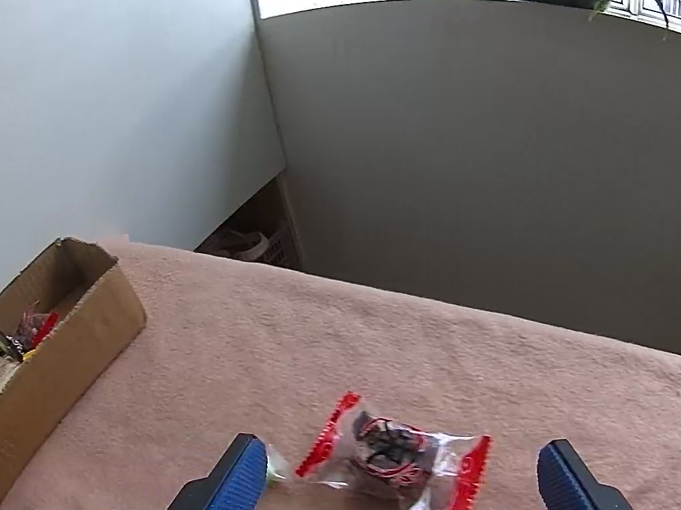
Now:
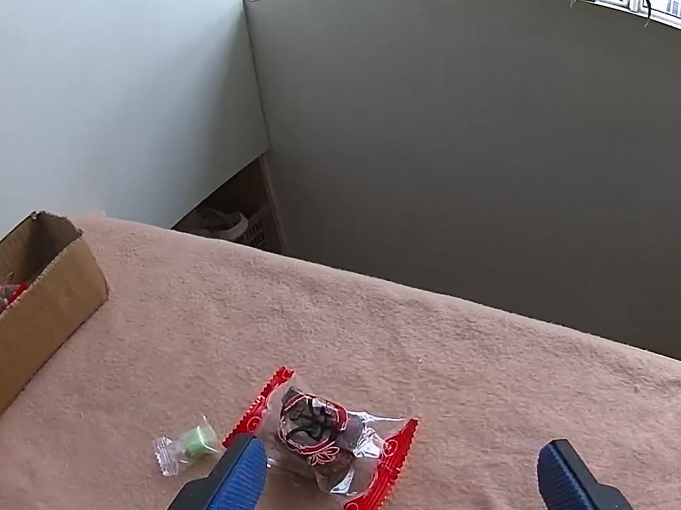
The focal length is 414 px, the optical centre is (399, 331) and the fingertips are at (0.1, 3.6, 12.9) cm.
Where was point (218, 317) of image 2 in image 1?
[270, 343]
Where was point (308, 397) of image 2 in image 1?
[383, 421]
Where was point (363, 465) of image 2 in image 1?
[441, 483]
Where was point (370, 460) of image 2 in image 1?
[449, 478]
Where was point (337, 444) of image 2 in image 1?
[418, 465]
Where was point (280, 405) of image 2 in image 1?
[353, 430]
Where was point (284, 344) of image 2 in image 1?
[343, 368]
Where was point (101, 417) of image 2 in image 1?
[153, 449]
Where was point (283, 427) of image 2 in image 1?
[361, 452]
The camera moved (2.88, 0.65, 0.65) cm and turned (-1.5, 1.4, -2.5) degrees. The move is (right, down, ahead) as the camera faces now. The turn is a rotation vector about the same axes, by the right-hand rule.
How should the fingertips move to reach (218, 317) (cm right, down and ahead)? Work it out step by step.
Match in image 1: (270, 343)
Lens distortion: too large to triangulate
Estimated depth ~ 26.6 cm
Right of the camera ~ -12.4 cm
Down from the camera ~ -0.9 cm
Offset = (right, down, depth) - fingertips = (-12.4, -0.9, 26.6) - (0.1, 3.6, 12.9) = (-12.5, -4.5, 13.7) cm
Between the fingers? no
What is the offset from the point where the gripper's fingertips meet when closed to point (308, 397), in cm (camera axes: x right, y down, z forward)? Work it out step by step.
Match in image 1: (383, 421)
Lens distortion: small
Without the rotation = (383, 421) rotated by (1.5, -1.4, 2.5) degrees = (369, 409)
Disparity in x = 369 - 308 = 61 px
Pixels from centre = 369 - 399 = -30 px
Depth = (focal length * move right - pixels from centre * move ahead) / disparity = (414 * 2.88 - (-30) * 0.65) / 61 = (1192.32 - (-19.5)) / 61 = 1211.82 / 61 = 19.9 cm
Right of the camera = (x - centre x) * depth / focal length = (308 - 399) * 19.9 / 414 = -4.4 cm
Down from the camera = (y - centre y) * depth / focal length = (397 - 331) * 19.9 / 414 = 3.2 cm
Offset = (right, down, depth) - fingertips = (-4.4, 3.2, 19.9) - (0.1, 3.6, 12.9) = (-4.5, -0.4, 7.0) cm
Between the fingers? no
